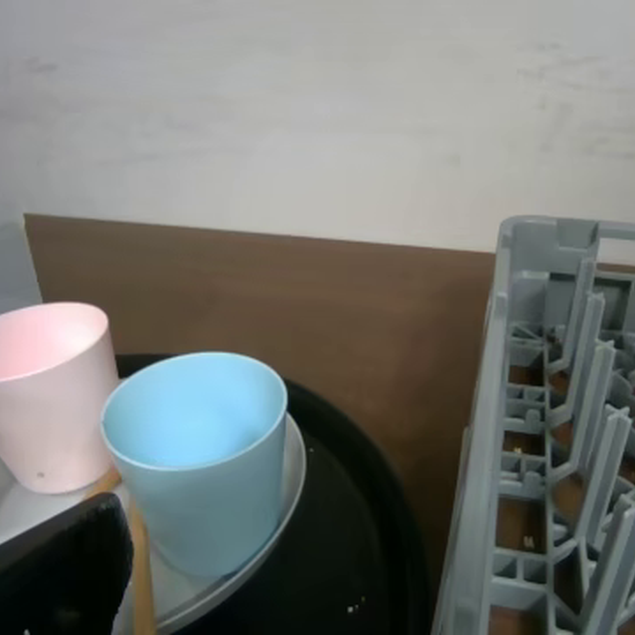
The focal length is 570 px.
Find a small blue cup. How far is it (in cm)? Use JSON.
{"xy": [194, 415], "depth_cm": 27.8}
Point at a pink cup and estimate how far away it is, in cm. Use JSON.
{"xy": [18, 399], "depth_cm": 26.4}
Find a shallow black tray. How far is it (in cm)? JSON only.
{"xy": [339, 582], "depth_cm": 26.8}
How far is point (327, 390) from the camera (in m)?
0.409
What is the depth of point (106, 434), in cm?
22.5
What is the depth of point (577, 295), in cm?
39.0
